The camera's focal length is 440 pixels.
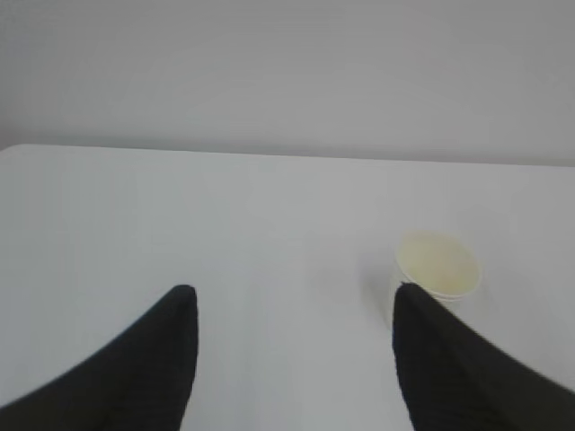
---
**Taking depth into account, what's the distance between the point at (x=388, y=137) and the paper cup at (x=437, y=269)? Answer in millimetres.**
259 millimetres.

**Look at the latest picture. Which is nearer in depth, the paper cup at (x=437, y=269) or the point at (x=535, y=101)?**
The paper cup at (x=437, y=269).

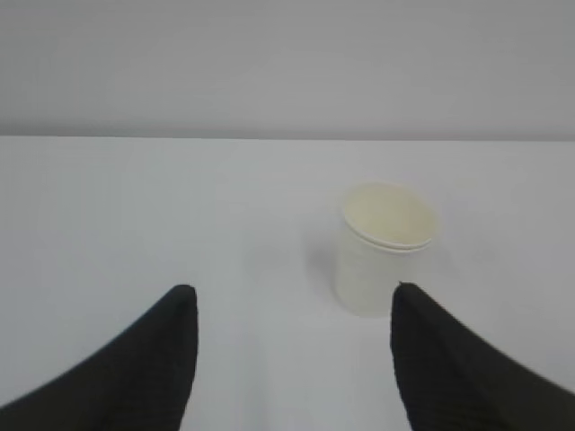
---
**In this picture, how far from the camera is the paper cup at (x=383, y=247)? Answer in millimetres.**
277 millimetres.

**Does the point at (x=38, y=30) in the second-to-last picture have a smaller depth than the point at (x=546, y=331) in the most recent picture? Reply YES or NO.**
NO.

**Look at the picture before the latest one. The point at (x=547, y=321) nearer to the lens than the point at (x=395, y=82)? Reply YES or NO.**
YES.

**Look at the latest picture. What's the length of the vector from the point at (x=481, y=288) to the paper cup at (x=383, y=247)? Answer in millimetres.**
135 millimetres.

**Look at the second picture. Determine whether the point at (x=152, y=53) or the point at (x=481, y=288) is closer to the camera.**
The point at (x=481, y=288).

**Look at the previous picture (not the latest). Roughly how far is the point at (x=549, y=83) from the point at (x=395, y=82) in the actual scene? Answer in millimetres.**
184 millimetres.

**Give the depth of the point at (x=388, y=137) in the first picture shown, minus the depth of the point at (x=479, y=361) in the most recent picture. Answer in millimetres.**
519 millimetres.

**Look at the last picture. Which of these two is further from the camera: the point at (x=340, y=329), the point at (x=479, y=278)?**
The point at (x=479, y=278).

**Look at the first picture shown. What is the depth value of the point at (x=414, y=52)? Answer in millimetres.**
509 millimetres.

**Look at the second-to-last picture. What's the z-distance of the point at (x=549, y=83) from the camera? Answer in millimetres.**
537 millimetres.

